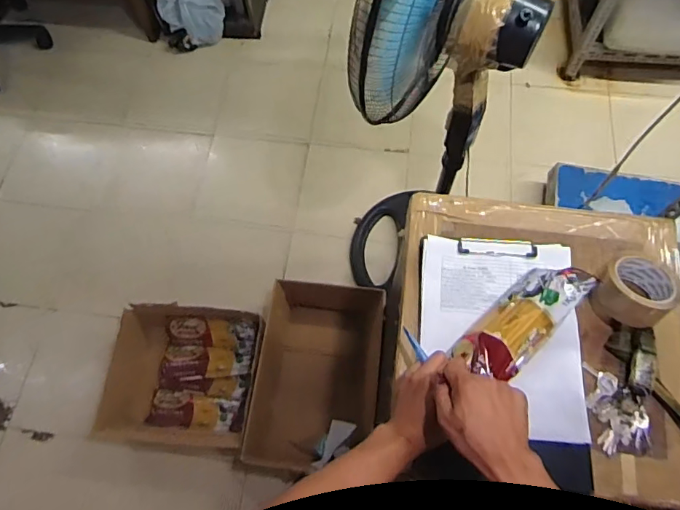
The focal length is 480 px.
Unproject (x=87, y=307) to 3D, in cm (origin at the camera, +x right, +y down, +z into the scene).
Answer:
(-98.5, 20.3, 188.8)

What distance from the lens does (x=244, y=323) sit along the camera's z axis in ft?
5.04

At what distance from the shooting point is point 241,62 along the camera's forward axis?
2260 mm

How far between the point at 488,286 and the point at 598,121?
174.1cm

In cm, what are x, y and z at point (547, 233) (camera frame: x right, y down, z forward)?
(33.4, -3.5, 77.9)

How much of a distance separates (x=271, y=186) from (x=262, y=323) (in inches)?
28.24

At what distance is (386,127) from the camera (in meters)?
1.96

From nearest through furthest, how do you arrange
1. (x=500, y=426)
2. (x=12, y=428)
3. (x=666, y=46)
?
1. (x=500, y=426)
2. (x=12, y=428)
3. (x=666, y=46)

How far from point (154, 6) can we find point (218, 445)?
1.86m

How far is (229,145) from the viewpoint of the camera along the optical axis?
2.10 m

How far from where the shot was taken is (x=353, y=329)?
5.412 ft

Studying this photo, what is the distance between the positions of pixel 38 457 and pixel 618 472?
1.83m

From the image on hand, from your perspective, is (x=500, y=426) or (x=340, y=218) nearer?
(x=500, y=426)

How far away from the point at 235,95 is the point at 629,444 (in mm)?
2029

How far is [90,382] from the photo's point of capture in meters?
1.85

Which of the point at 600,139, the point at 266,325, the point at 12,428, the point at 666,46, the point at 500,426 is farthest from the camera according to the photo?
the point at 600,139

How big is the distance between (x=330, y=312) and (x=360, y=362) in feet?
0.69

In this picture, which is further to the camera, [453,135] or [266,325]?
[266,325]

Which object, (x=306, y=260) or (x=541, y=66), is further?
(x=541, y=66)

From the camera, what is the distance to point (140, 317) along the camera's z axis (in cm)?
154.4

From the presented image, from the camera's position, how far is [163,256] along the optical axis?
1.96 m

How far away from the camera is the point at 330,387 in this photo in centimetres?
161.8

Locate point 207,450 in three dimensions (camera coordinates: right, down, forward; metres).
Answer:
(-0.413, 0.612, 1.513)
